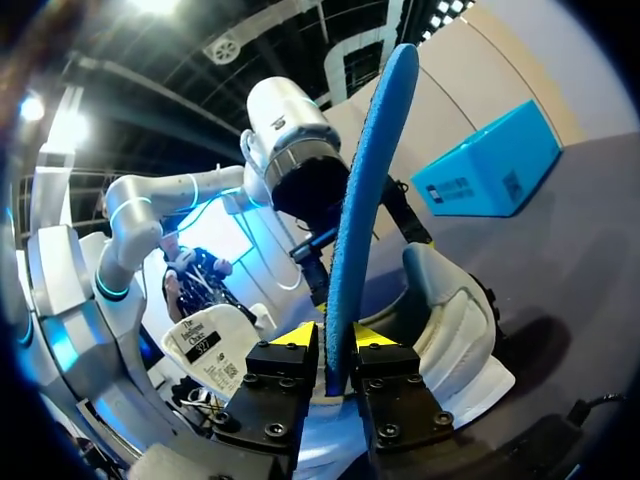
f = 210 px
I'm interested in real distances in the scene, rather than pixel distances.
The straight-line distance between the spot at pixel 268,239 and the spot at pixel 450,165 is 1.90 m.
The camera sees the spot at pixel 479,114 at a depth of 1.29 m.
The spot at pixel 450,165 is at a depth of 0.35 m.
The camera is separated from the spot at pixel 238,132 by 4.46 m.
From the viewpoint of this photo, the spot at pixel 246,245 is 1.75 m away.
